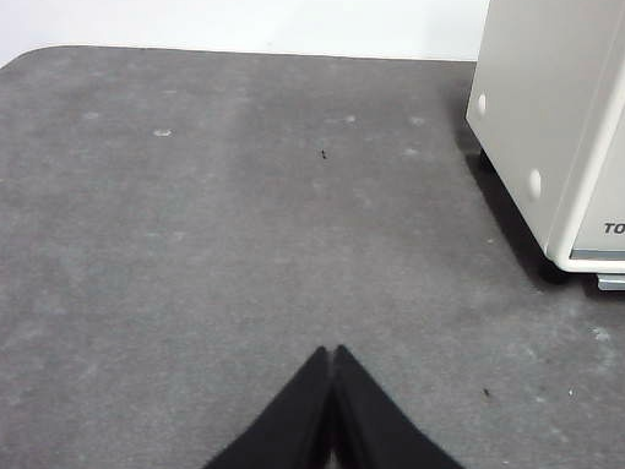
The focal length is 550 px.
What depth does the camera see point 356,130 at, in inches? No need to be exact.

20 in

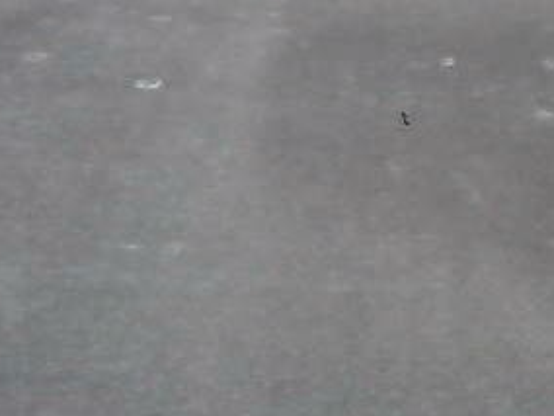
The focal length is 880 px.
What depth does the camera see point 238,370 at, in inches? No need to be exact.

12 in

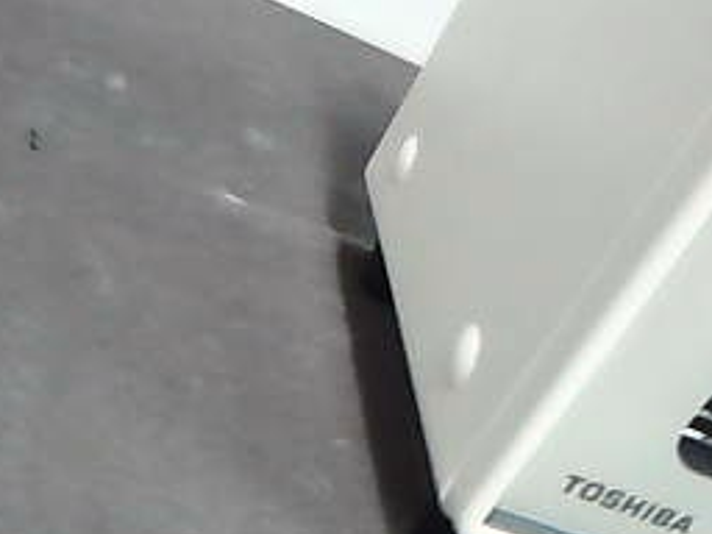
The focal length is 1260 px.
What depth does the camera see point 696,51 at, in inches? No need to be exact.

12 in

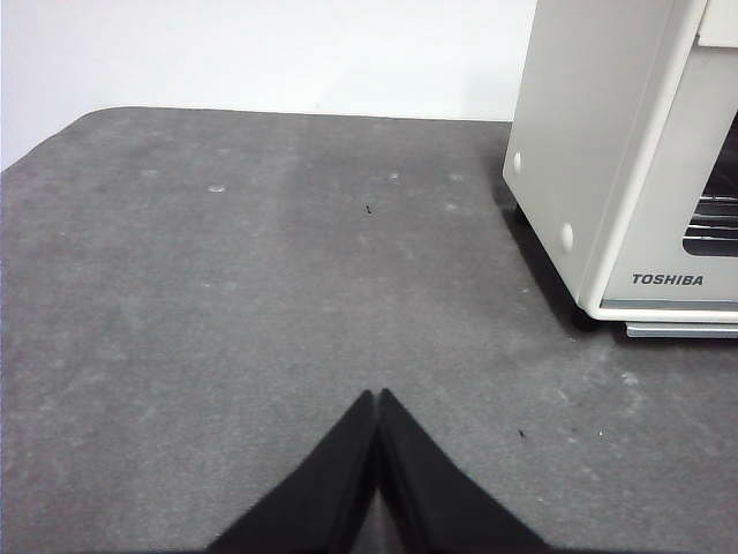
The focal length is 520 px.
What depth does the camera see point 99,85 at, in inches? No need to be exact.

27 in

